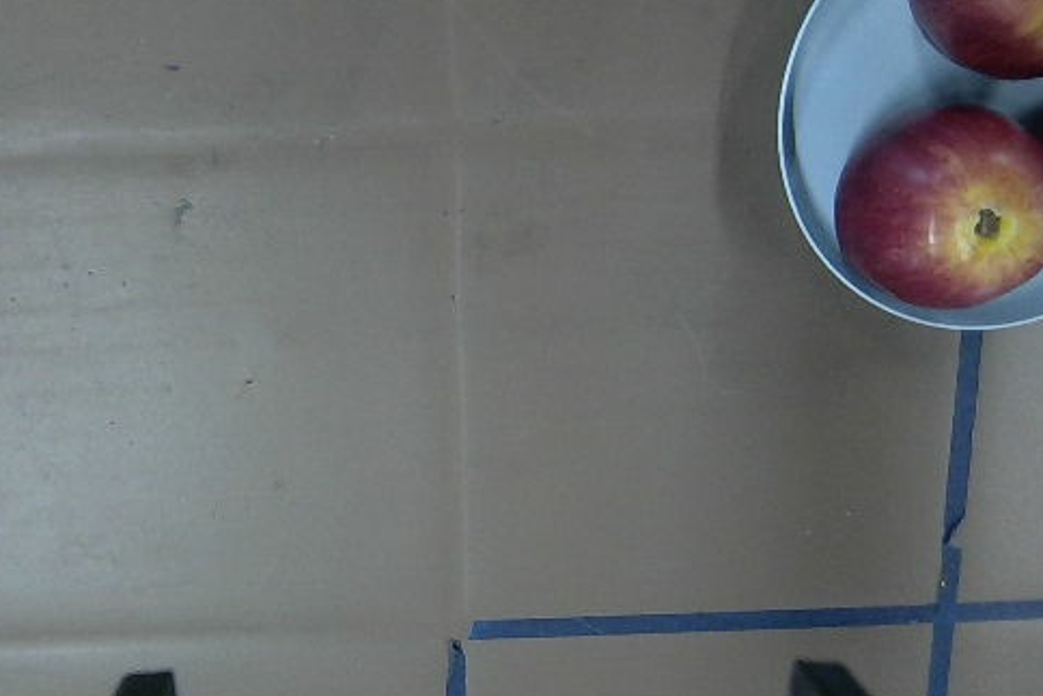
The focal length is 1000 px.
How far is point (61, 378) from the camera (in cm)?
45.2
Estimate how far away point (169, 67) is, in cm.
42.4
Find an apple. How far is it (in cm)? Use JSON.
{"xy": [951, 201], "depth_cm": 36.9}
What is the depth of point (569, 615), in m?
0.479
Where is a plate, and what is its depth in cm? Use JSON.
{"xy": [865, 70], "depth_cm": 41.9}
